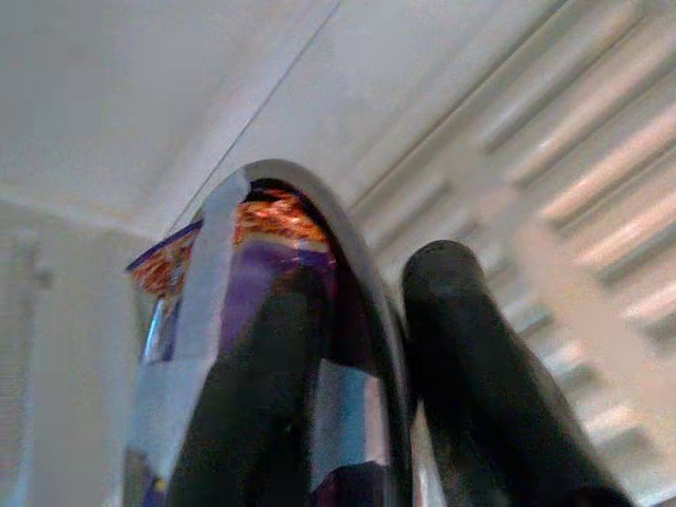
which is nearer, the point at <588, 123> or the bowl at <377, 303>
=> the bowl at <377, 303>
Does the point at <312, 238> sit beyond the 0.16 metres mark from the camera? Answer yes or no.
=> no
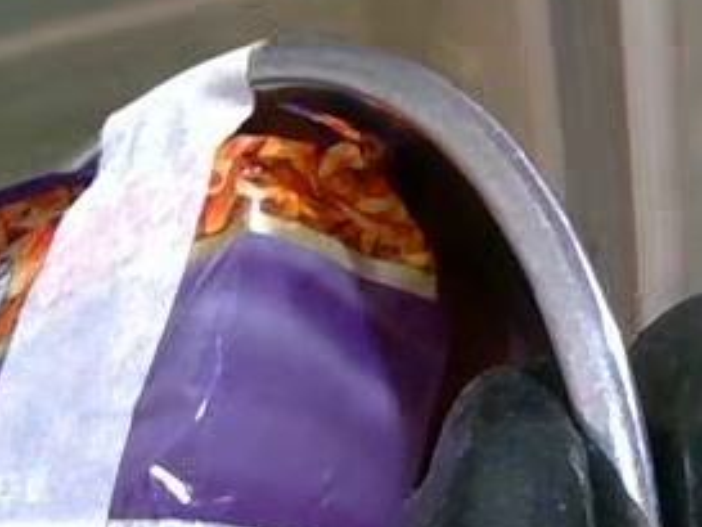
which is nearer, the point at <615, 425> or the purple snack packet at <217, 466>
=> the point at <615, 425>
Does the point at <70, 494> sit beyond the 0.076 metres mark from the camera? Answer yes or no.
=> yes
